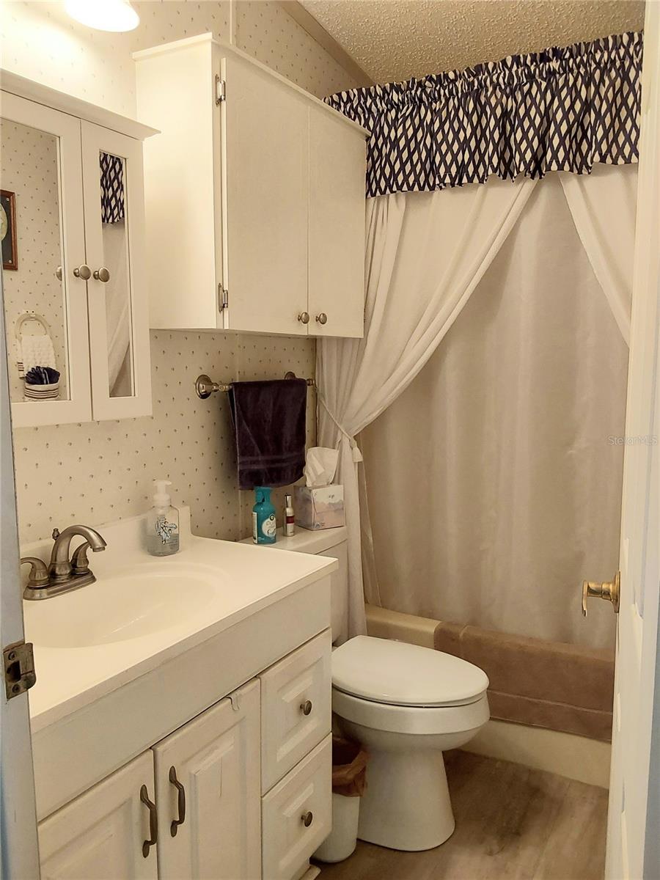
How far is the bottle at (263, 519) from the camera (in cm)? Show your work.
Opposite edges: (263, 487), (265, 545)
Real size ≈ 17.2 cm
Size in the image = √((265 − 263)² + (545 − 487)²) = 58 px
Focal length ≈ 710 px
Distance from the camera = focal length × real size ÷ size in the image = 710 × 17.2 ÷ 58 = 210.6 cm
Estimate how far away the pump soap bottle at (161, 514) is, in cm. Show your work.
Opposite edges: (163, 480), (163, 557)
Real size ≈ 19.0 cm
Size in the image = 557 − 480 = 77 px
Distance from the camera = focal length × real size ÷ size in the image = 710 × 19.0 ÷ 77 = 175.2 cm
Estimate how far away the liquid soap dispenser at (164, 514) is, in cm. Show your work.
Opposite edges: (163, 480), (162, 557)
Real size ≈ 19.0 cm
Size in the image = √((163 − 162)² + (557 − 480)²) = 77 px
Distance from the camera = focal length × real size ÷ size in the image = 710 × 19.0 ÷ 77 = 175.2 cm
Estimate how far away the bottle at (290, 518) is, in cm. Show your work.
Opposite edges: (289, 494), (289, 537)
Real size ≈ 13.0 cm
Size in the image = 537 − 494 = 43 px
Distance from the camera = focal length × real size ÷ size in the image = 710 × 13.0 ÷ 43 = 214.7 cm
